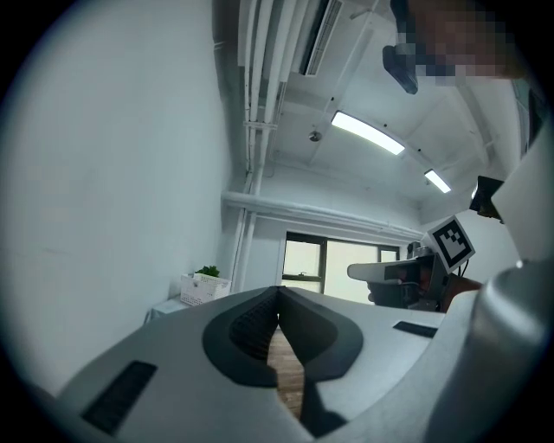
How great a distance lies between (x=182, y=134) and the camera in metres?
0.702

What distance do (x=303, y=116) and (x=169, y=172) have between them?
2.085 m

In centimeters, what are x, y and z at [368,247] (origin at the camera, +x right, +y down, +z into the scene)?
(232.5, 67.3, 294.9)

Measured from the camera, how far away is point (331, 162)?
8.628 feet

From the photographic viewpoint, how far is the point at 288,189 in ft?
8.078

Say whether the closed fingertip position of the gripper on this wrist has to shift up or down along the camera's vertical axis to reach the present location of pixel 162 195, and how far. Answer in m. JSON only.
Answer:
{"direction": "up", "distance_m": 0.221}

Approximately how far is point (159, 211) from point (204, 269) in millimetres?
797

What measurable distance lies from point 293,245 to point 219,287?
194.0 centimetres

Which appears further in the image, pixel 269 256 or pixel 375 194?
pixel 375 194

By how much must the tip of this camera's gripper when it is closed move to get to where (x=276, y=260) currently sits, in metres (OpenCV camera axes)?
(-0.035, 0.609, 2.097)

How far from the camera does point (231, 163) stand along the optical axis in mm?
1993

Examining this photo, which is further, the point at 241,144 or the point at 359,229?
the point at 359,229

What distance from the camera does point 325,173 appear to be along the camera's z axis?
9.085 feet

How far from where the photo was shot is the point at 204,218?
1.393 metres

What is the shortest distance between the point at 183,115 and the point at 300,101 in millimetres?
1629

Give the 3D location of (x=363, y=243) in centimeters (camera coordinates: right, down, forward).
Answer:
(209.0, 53.5, 286.4)

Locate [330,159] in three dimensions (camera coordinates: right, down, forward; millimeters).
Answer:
(1131, -1356, 2570)

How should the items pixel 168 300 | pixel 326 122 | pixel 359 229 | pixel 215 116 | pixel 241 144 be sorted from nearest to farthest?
pixel 168 300, pixel 215 116, pixel 326 122, pixel 241 144, pixel 359 229

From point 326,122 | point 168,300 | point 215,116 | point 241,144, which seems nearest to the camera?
point 168,300

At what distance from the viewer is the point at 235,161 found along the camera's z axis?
85.16 inches

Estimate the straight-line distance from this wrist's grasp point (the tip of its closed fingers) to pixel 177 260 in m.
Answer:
1.215

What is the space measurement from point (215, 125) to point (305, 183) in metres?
1.919

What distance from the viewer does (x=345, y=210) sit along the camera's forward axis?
2.576m

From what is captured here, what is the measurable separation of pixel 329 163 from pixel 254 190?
6.101 feet

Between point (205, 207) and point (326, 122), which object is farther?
point (326, 122)

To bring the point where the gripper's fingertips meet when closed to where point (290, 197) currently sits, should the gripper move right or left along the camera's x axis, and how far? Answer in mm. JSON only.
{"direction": "right", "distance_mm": 222}

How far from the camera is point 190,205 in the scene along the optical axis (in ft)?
3.471
